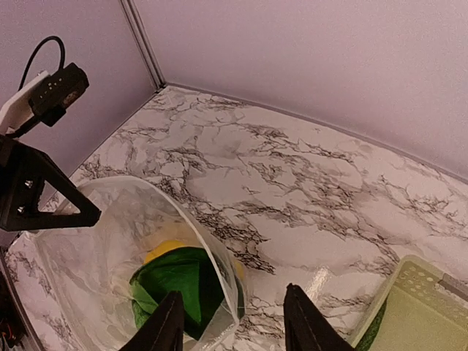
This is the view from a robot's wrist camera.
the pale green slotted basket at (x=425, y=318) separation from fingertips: 355 mm
